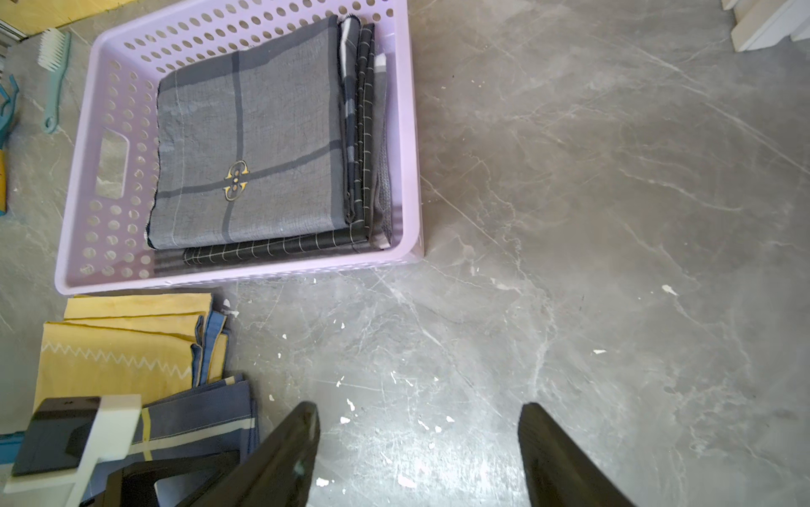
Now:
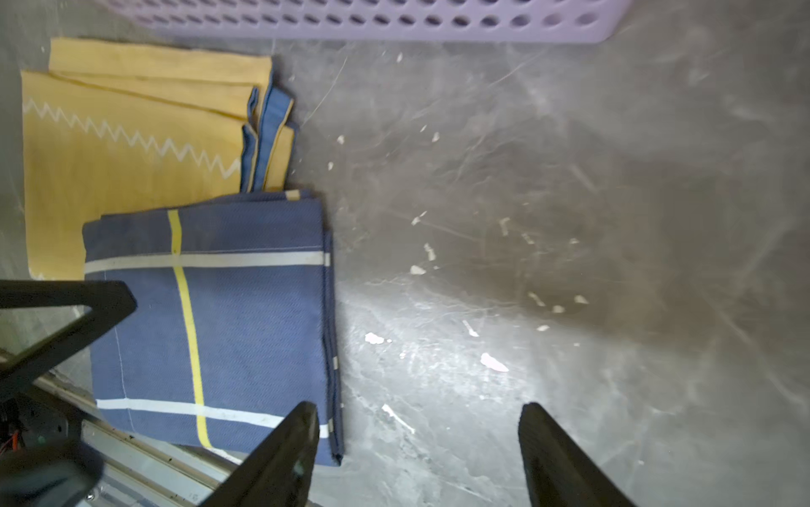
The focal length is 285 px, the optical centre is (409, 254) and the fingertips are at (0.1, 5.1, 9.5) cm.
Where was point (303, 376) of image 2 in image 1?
out of view
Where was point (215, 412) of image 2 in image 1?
out of view
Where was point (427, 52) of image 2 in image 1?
[330, 276]
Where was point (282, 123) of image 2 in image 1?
[219, 333]
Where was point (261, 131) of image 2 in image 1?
[205, 342]
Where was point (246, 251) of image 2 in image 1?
[197, 429]
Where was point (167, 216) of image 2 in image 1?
[140, 413]
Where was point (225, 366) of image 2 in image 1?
out of view
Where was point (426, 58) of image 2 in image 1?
[330, 279]
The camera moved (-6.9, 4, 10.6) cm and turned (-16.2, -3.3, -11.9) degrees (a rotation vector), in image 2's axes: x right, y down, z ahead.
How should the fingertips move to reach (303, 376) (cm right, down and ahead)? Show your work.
Same point in image 1: out of view, so can't triangulate
Depth ≈ 19.5 cm
Right of the camera ≈ -7.3 cm
Down from the camera ≈ 7.8 cm
Offset = (right, down, depth) - fingertips = (-7.3, 7.8, 19.5) - (0.1, 5.1, 9.5) = (-7.4, 2.7, 10.0) cm
Between the fingers? no
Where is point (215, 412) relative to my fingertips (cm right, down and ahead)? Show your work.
Same point in image 1: out of view, so can't triangulate
Depth ≈ 21.2 cm
Right of the camera ≈ -14.5 cm
Down from the camera ≈ 11.0 cm
Offset = (right, down, depth) - fingertips = (-14.5, 11.0, 21.2) - (0.1, 5.1, 9.5) = (-14.6, 5.9, 11.7) cm
Between the fingers? no
